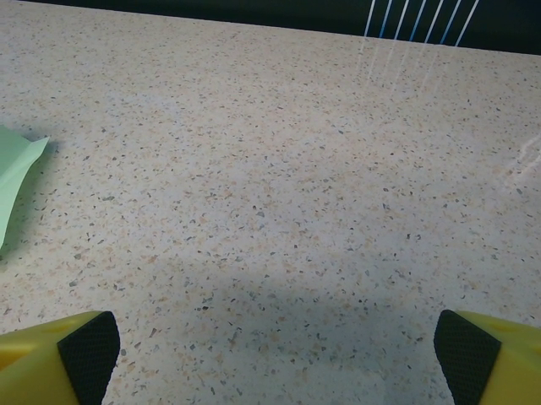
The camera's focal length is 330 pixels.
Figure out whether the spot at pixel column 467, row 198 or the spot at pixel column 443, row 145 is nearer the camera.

the spot at pixel column 467, row 198

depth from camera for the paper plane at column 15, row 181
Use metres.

0.220 metres

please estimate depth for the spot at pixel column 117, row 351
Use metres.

0.094 metres

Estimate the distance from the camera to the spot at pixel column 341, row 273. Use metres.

0.191 metres

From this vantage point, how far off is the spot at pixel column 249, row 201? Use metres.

0.222 metres

